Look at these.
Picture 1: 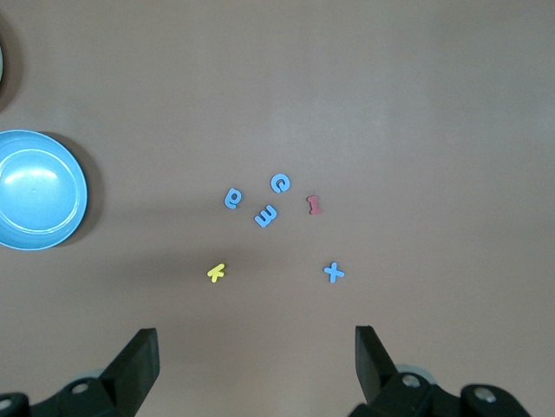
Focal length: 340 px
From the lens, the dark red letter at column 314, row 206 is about 0.58 m away.
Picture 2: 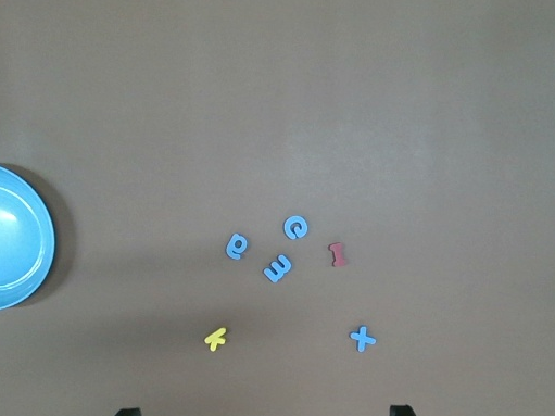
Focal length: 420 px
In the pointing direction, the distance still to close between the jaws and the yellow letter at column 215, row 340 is 0.42 m.
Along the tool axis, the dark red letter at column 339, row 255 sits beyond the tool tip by 0.42 m.
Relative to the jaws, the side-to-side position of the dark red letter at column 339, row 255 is 0.08 m to the right.
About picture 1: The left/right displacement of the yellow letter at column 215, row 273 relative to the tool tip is 0.10 m to the left.
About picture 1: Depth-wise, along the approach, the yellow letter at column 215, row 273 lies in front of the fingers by 0.42 m.
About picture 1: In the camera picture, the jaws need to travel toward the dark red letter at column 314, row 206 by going up.
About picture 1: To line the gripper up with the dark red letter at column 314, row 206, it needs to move 0.08 m to the right.
